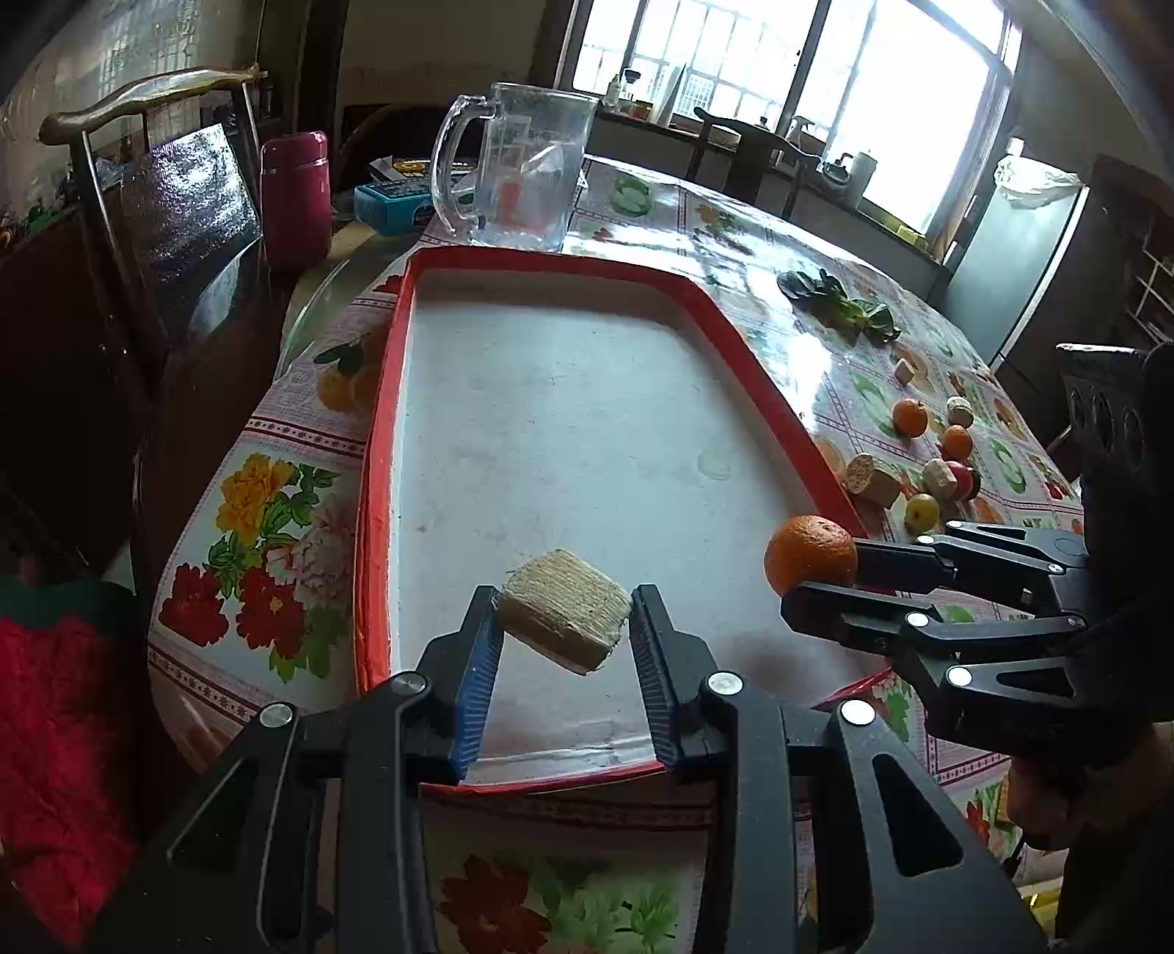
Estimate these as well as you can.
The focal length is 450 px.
[request] If the camera's axes are x forward, y left, z up, what are the coordinates of the pale cut chunk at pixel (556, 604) relative to the camera, in centimeters?
[reply] (10.6, 0.2, -3.0)
